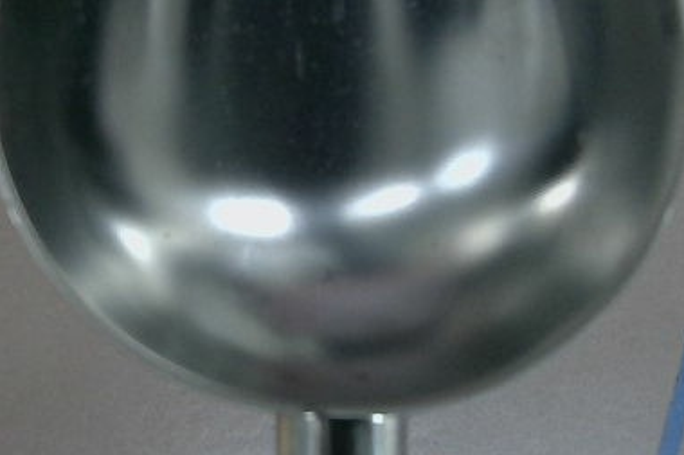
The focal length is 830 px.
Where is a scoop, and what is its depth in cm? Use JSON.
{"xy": [335, 62], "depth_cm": 10.4}
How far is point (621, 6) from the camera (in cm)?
10.9
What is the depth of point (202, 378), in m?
0.113
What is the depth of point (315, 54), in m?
0.103
